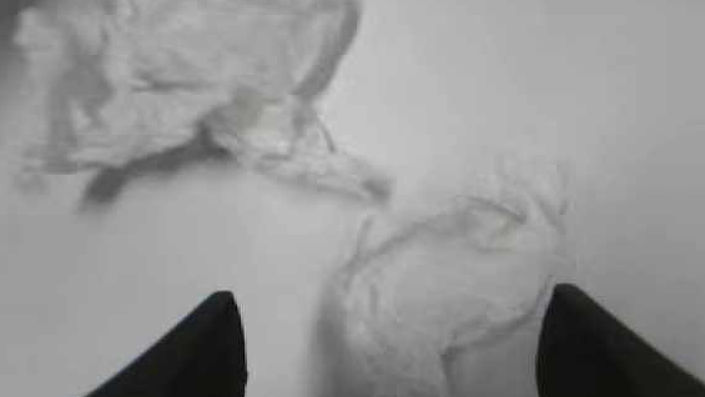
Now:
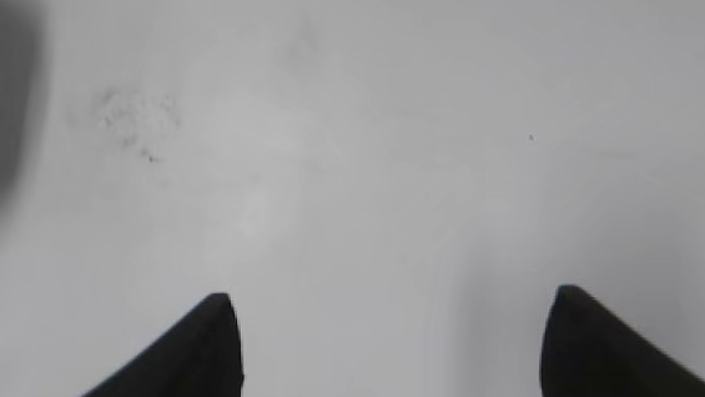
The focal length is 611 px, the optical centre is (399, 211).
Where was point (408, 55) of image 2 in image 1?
out of view
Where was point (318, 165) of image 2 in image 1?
out of view
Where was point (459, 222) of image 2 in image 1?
out of view
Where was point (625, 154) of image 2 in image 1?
out of view
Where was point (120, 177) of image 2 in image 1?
out of view
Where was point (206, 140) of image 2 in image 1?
out of view
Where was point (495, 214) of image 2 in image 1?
out of view
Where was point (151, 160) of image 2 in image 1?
out of view
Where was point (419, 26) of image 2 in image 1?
out of view
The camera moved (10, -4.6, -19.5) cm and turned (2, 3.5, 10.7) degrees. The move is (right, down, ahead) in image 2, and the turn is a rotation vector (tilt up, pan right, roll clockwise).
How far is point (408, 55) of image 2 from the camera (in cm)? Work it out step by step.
In image 1: out of view, so can't triangulate
Estimated depth: about 30.2 cm
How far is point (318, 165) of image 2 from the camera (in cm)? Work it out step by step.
In image 1: out of view, so can't triangulate
Estimated depth: about 29.6 cm
